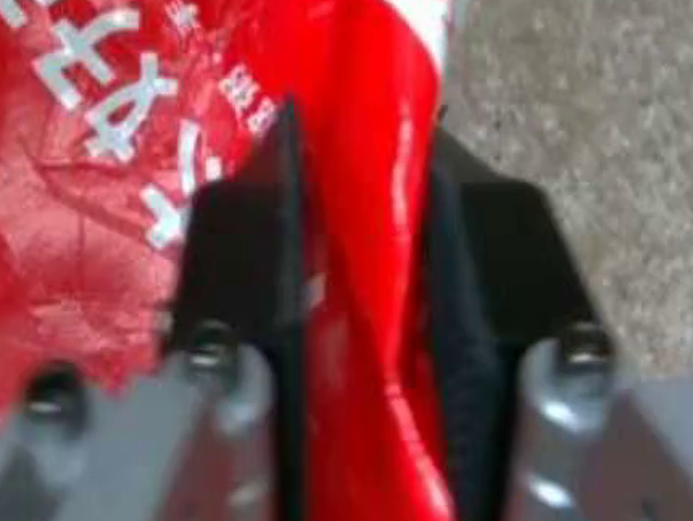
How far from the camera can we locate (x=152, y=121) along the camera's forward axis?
15.3 cm

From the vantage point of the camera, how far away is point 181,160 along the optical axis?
15.1cm

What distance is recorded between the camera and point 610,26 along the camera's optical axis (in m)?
0.283

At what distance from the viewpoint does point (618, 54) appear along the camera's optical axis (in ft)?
0.911

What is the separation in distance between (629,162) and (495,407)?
179 millimetres

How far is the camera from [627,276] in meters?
0.234

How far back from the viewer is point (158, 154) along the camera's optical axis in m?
0.152

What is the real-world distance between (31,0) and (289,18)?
53 millimetres

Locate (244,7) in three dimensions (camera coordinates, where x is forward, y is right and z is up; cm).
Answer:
(15.4, -2.1, 3.8)

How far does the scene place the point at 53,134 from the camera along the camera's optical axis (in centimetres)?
14.8

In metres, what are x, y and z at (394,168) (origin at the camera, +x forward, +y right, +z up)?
(0.124, 0.007, 0.011)

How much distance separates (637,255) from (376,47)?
5.19 inches

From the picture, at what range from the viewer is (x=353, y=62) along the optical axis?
0.139 metres

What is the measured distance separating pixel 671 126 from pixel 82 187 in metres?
0.200

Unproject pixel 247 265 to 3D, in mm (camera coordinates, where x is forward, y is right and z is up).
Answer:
(101, -13, 0)

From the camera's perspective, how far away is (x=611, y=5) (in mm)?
288
